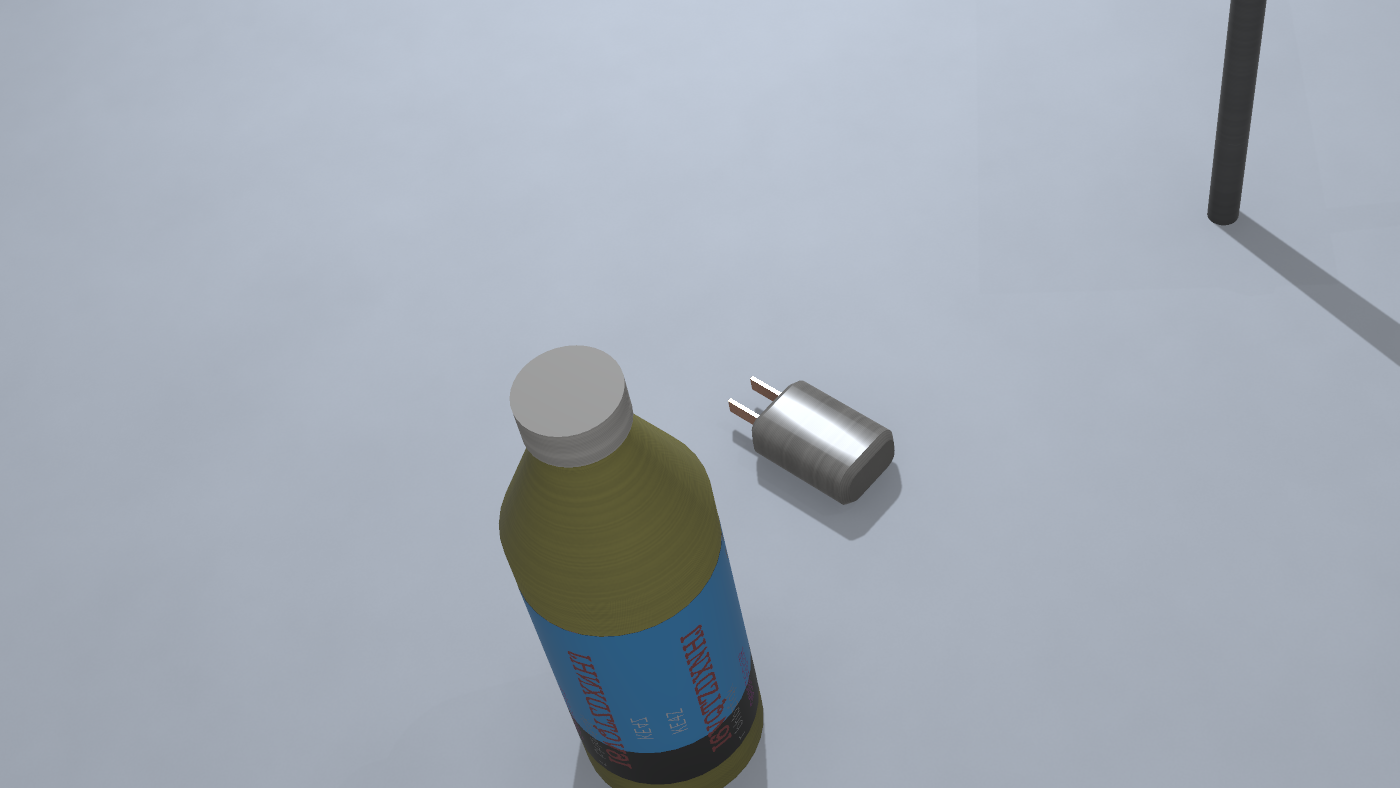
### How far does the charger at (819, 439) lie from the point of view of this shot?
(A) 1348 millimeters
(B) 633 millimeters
B

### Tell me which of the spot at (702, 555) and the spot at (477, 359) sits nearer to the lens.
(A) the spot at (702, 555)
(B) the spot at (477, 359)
A

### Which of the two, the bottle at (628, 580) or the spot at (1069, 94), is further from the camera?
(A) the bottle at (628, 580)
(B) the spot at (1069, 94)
B

